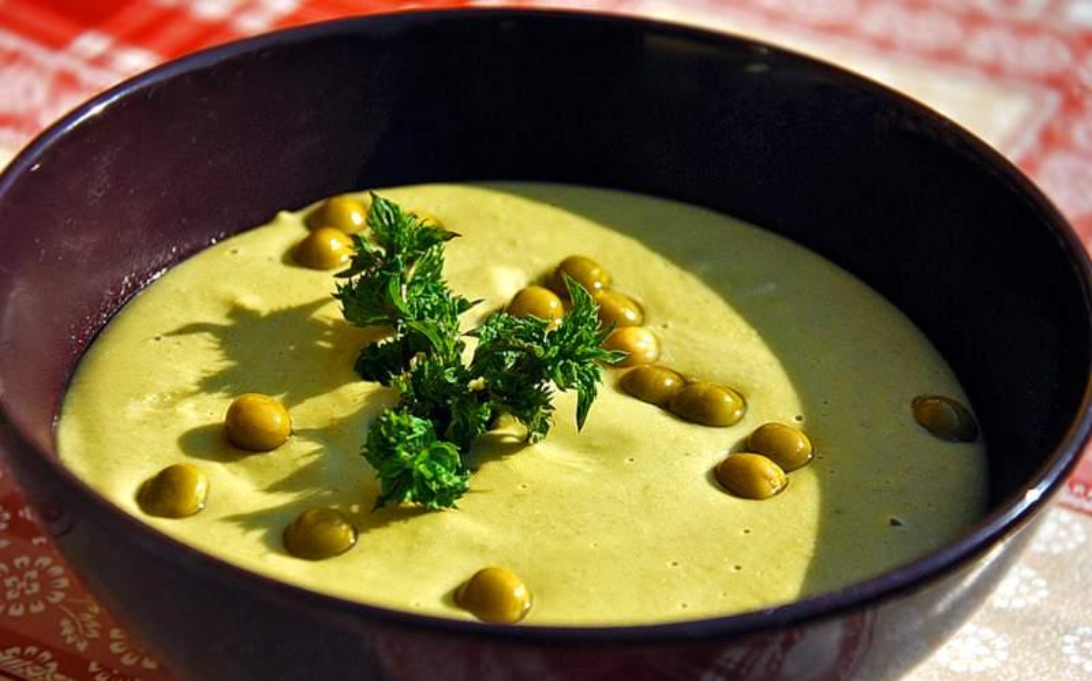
Measure the width of the herb garnish at pixel (438, 363) from the image. Answer in centimetres. Round it.
=> Around 3 centimeters
Please estimate how far the herb garnish at pixel (438, 363) lies from the green pea at pixel (709, 404). Answer in centimetres. Round it.
=> Around 4 centimeters
